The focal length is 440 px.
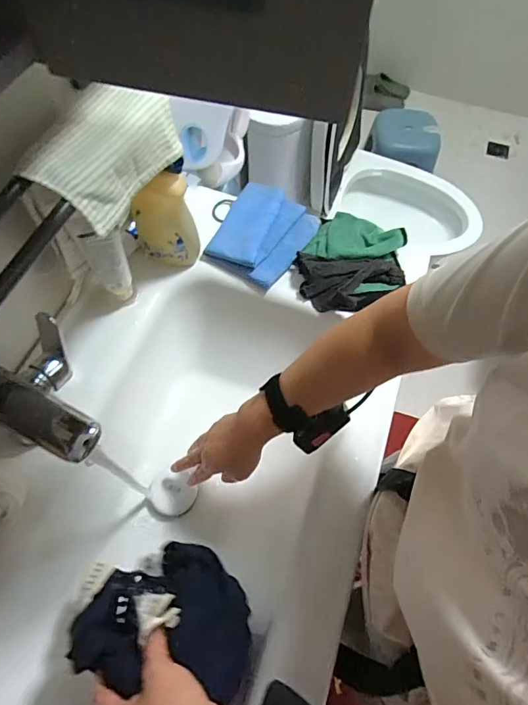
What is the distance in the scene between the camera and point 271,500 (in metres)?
0.605

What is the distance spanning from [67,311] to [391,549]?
1.561 feet

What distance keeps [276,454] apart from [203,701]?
289mm

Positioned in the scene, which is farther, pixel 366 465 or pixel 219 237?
pixel 219 237

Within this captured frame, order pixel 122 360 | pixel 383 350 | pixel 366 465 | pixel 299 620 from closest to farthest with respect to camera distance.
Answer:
pixel 383 350 < pixel 299 620 < pixel 366 465 < pixel 122 360

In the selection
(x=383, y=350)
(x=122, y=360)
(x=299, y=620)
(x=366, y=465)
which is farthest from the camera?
(x=122, y=360)

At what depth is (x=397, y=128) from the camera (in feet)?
4.634

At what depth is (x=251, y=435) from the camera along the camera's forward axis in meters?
0.491

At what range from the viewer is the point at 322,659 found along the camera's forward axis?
50.4 cm

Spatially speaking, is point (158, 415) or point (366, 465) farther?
point (158, 415)

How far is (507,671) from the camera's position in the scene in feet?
0.723

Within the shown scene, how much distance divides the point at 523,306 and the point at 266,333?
1.344 feet

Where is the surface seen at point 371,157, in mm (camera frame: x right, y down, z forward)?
(311, -572, 1247)

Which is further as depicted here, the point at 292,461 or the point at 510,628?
the point at 292,461

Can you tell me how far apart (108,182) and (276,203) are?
1.074 ft

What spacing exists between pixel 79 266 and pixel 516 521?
1.661 ft

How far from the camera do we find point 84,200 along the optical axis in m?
0.385

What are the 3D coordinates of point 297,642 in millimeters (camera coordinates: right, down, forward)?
(37, 325, 517)

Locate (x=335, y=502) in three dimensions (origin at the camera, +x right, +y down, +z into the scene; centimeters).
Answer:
(9.4, 19.5, 59.3)

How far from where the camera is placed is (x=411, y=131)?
4.629 feet

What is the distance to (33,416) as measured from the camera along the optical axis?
37.3cm

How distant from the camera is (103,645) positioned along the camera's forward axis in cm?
41.9

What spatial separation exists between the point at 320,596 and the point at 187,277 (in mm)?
453
